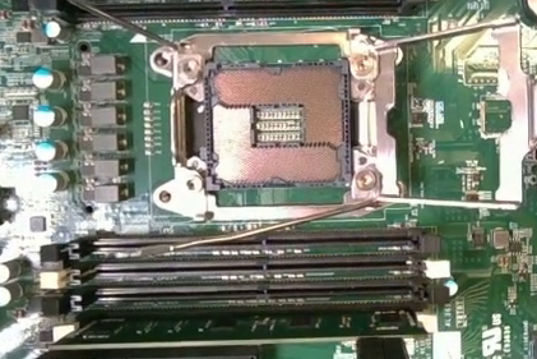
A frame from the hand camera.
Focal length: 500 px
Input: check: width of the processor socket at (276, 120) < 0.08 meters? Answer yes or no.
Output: yes
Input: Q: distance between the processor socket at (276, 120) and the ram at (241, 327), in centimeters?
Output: That's roughly 8.2 centimeters.
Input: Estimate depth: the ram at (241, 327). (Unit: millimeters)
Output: I'd say 190 millimeters.
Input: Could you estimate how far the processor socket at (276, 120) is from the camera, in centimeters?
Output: The camera is 20.7 centimeters from the processor socket at (276, 120).
